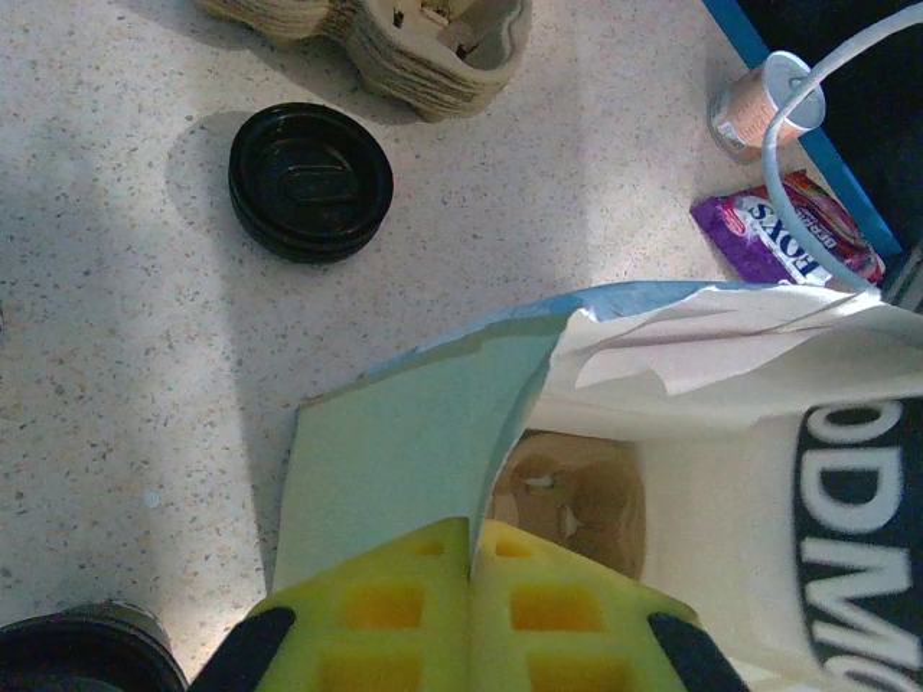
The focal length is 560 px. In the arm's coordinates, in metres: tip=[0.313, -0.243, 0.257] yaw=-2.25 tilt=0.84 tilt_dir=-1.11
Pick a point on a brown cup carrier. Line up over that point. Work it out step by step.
Brown cup carrier: at (443, 56)
Going straight down, the gripper lands at: (293, 514)
Error right in the picture ≈ 0.054 m
Error up in the picture ≈ 0.251 m
Picture right, in the arm's axes = (cos(yaw), sin(yaw)) = (cos(-2.25), sin(-2.25)) = (-0.628, -0.778)
Picture up, in the arm's axes = (-sin(yaw), cos(yaw)) = (0.778, -0.628)
Move = error right * picture right + error up * picture up = 0.054 * (-0.628, -0.778) + 0.251 * (0.778, -0.628) = (0.161, -0.200) m
Target = tip + move = (0.313, -0.243) + (0.161, -0.200) = (0.474, -0.443) m
Length of the move = sqrt(0.161^2 + (-0.200)^2) = 0.257 m
Lined up before moving (within 0.02 m)? 0.257 >= 0.02, so no
